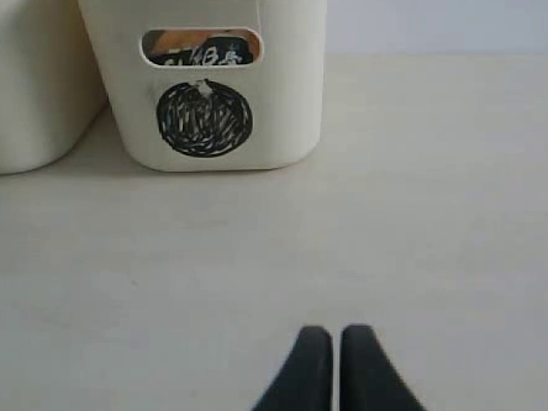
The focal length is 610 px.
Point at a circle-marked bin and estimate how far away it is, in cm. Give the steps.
Pixel: (249, 116)
Edges: (96, 53), (323, 53)
Apparent span = 323 - 96 = 227 px
Actual span ≈ 15.6 cm
Distance from the camera = focal length · actual span / apparent span = 610 · 15.6 / 227 = 41.9 cm
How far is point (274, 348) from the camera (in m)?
0.336
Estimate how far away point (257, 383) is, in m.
0.318
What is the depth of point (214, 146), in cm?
45.5
